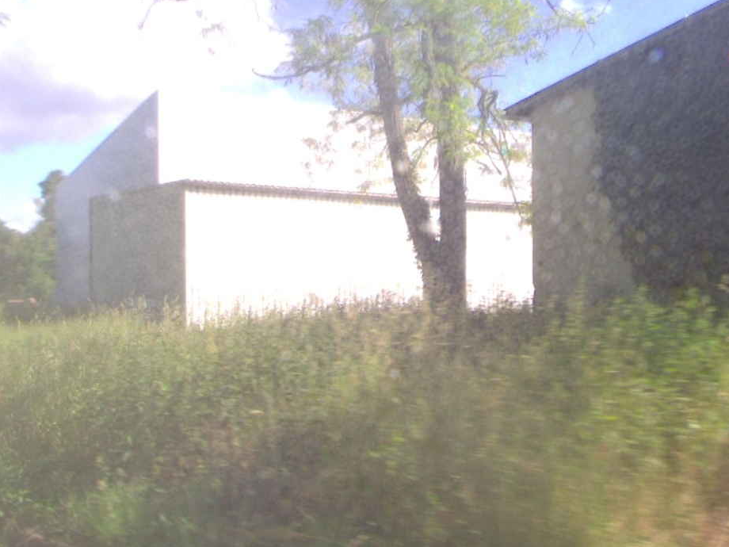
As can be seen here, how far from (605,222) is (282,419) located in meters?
8.37

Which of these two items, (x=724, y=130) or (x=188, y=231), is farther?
(x=188, y=231)

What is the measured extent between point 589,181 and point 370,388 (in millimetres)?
8784

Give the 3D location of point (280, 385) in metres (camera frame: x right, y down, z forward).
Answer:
(-0.61, 0.80, 5.71)

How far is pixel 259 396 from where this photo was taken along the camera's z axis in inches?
215

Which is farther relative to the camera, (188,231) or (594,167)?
(188,231)

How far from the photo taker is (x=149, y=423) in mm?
5197

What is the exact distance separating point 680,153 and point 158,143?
1701 inches

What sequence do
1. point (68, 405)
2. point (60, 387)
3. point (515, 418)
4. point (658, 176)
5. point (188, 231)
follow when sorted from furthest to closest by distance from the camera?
point (188, 231)
point (658, 176)
point (60, 387)
point (68, 405)
point (515, 418)

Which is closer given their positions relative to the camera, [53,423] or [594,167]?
[53,423]

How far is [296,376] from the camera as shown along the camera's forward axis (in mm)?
5887

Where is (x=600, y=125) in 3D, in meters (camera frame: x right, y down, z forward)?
(3.71, -2.23, 12.30)

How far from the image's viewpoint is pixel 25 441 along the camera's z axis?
6.74m

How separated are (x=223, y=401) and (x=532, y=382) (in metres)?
2.13

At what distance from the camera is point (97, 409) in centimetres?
606

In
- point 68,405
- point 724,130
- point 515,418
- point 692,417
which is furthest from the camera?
point 724,130

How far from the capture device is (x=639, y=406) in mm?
4131

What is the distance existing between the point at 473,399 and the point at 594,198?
8.80 meters

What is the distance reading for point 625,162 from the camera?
11.8 metres

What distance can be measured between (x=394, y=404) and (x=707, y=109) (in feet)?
26.8

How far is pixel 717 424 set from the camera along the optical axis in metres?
3.77

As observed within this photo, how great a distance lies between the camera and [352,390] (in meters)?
4.42

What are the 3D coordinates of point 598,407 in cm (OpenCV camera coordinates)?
(108, 59, 357)
